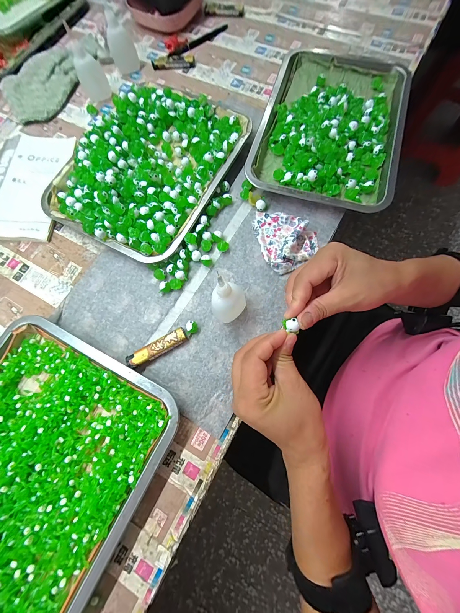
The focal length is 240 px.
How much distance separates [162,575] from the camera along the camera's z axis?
0.836 feet

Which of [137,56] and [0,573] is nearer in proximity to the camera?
[0,573]

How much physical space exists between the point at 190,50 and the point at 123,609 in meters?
0.817

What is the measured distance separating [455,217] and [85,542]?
1.456 metres

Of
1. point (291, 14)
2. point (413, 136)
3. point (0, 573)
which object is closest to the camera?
point (0, 573)

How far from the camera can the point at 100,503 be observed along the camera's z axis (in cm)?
25.4

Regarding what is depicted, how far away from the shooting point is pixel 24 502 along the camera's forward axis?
0.881ft

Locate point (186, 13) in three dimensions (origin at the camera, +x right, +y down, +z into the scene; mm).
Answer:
(-81, -547, 454)

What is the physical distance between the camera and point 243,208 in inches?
14.56

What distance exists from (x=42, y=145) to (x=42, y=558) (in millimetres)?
577

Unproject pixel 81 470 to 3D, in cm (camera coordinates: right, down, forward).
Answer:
(-17.3, 19.0, 28.2)

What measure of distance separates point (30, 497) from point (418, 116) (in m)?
1.449

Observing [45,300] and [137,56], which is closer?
[45,300]

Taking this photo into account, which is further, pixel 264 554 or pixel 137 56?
pixel 264 554

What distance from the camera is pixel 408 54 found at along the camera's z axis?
1.299 ft

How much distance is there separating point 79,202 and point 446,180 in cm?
131.5

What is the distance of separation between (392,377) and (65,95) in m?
0.698

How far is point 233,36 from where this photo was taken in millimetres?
455

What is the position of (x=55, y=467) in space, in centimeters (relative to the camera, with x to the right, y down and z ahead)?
(-19.9, 18.4, 27.7)

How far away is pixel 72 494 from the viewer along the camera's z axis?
27.1 cm

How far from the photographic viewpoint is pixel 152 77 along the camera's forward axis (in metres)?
0.454

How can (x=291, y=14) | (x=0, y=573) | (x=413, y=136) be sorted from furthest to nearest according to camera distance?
1. (x=413, y=136)
2. (x=291, y=14)
3. (x=0, y=573)

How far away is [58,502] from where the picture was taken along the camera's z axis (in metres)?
0.268
